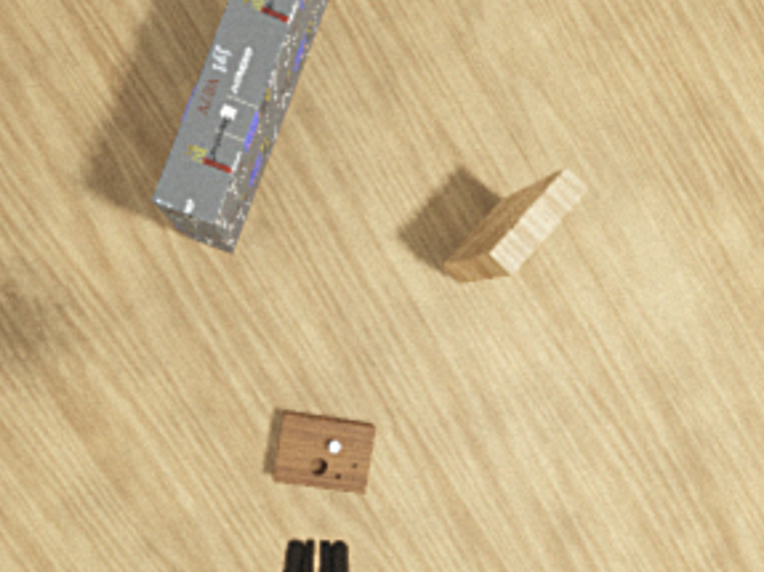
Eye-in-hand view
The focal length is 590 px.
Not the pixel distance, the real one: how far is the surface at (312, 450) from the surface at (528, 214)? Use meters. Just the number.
0.230

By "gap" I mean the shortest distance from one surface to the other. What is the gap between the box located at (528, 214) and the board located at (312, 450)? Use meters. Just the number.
0.133

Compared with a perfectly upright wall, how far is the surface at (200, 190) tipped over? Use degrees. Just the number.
90

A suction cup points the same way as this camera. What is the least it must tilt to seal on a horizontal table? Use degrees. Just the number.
11

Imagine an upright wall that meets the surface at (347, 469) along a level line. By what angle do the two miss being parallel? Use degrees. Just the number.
89

